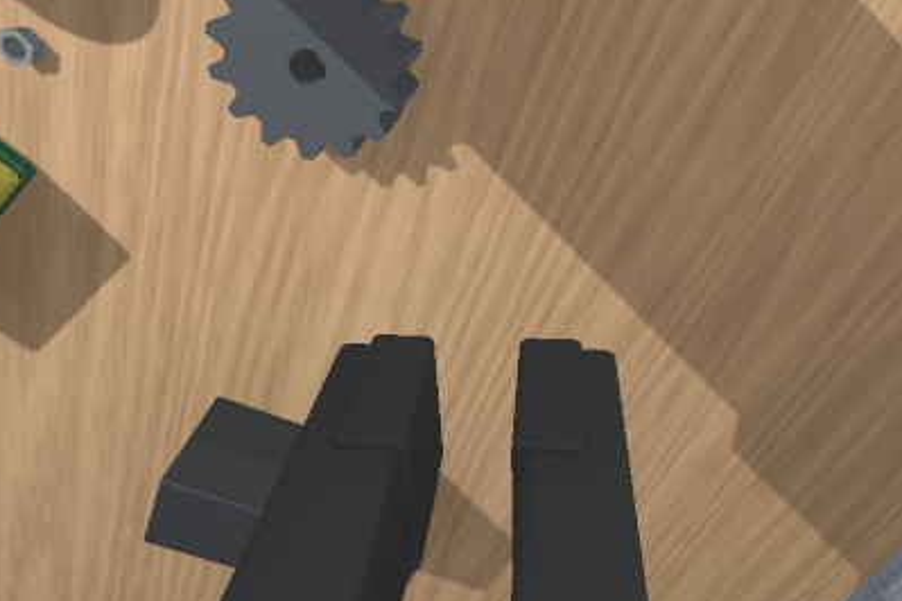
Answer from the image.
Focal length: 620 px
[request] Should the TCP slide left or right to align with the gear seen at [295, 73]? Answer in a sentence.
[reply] To line up with the gear seen at [295, 73], the gripper must shift left.
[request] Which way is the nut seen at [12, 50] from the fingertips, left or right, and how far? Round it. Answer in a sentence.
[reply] The side-to-side move that centers the gripper on the nut seen at [12, 50] is 15 centimeters left.
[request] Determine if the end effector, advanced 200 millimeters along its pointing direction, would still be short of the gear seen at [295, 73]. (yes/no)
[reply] No.
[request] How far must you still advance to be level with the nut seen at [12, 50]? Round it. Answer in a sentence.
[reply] Along the gripper's pointing direction, the nut seen at [12, 50] lies ahead of the fingertips by 10 centimeters.
